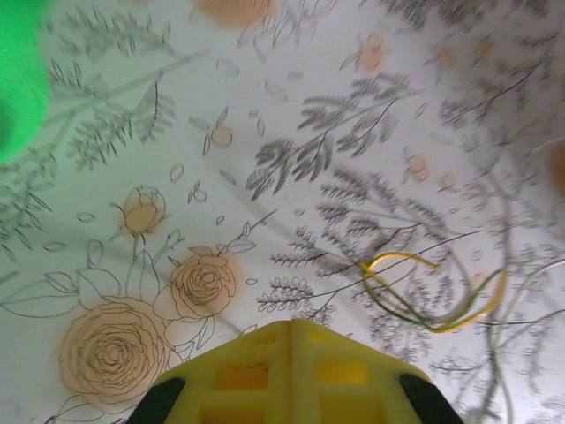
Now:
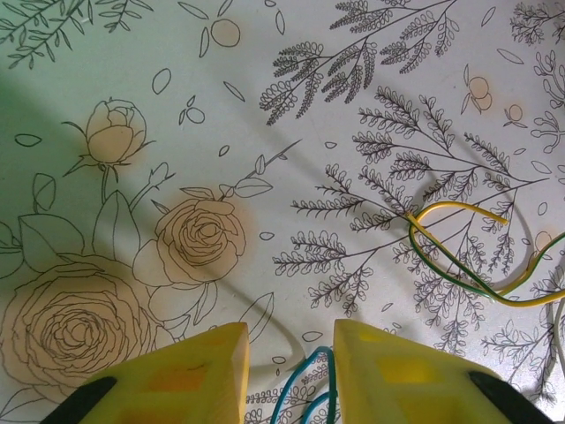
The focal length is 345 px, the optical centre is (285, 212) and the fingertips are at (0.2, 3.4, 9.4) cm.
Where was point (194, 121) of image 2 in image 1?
[199, 199]
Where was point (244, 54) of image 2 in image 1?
[235, 150]
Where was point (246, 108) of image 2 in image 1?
[236, 188]
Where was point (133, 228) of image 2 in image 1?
[155, 277]
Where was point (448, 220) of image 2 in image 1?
[395, 267]
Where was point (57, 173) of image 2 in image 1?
[104, 239]
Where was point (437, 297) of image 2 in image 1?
[389, 328]
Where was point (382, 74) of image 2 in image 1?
[338, 158]
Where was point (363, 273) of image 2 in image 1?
[327, 309]
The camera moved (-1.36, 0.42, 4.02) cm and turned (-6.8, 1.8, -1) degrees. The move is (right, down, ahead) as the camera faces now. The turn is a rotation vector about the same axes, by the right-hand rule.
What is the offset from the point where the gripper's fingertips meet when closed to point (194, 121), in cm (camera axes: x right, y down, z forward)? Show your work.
Match in image 1: (199, 199)
Lens distortion: small
With the camera's turn undone = (199, 199) rotated by (6.8, -1.8, 1) degrees = (187, 156)
Disparity in y = 156 - 121 = 35 px
Pixels from centre = 156 - 212 = -56 px
Depth = (focal length × move down - pixels from centre × move ahead) / disparity = (345 × 0.42 - (-56) × 4.02) / 35 = (144.9 - (-225.12)) / 35 = 370.02 / 35 = 10.6 cm
Right of the camera = (x - centre x) × depth / focal length = (194 - 285) × 10.6 / 345 = -2.8 cm
Down from the camera = (y - centre y) × depth / focal length = (121 - 212) × 10.6 / 345 = -2.8 cm
Offset = (right, down, depth) - fingertips = (-2.8, -2.8, 10.6) - (0.2, 3.4, 9.4) = (-3.0, -6.2, 1.2) cm
Would closing now pinch that exact spot? no
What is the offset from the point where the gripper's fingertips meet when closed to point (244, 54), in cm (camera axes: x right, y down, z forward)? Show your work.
Match in image 1: (235, 150)
Lens distortion: small
With the camera's turn undone = (235, 150) rotated by (6.8, -1.8, 1) degrees = (224, 105)
Disparity in y = 105 - 54 = 51 px
Pixels from centre = 105 - 212 = -107 px
Depth = (focal length × move down - pixels from centre × move ahead) / disparity = (345 × 0.42 - (-107) × 4.02) / 51 = (144.9 - (-430.14)) / 51 = 575.04 / 51 = 11.3 cm
Right of the camera = (x - centre x) × depth / focal length = (244 - 285) × 11.3 / 345 = -1.3 cm
Down from the camera = (y - centre y) × depth / focal length = (54 - 212) × 11.3 / 345 = -5.2 cm
Offset = (right, down, depth) - fingertips = (-1.3, -5.2, 11.3) - (0.2, 3.4, 9.4) = (-1.5, -8.6, 1.9) cm
Would closing now pinch that exact spot? no
